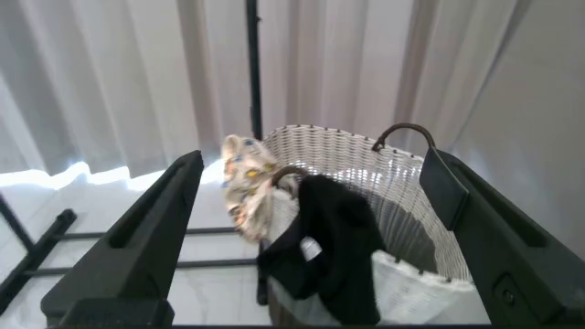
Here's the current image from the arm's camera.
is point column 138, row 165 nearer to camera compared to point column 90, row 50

no

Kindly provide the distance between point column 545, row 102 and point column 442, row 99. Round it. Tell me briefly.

About 0.35 m.

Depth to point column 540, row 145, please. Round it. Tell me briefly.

Somewhere near 0.98 m.

